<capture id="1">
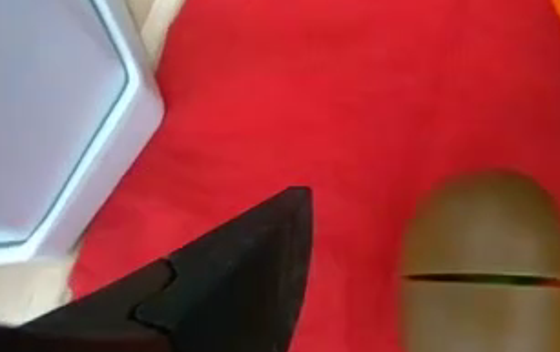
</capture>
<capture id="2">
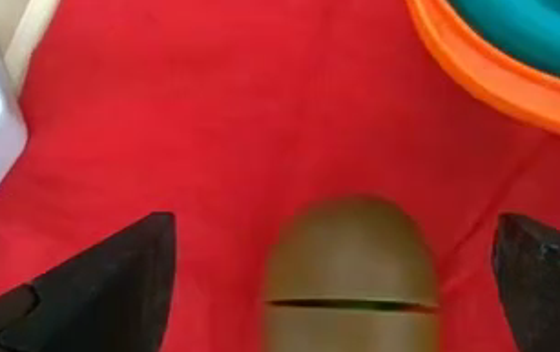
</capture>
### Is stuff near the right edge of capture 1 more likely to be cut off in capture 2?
no

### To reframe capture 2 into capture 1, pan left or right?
left

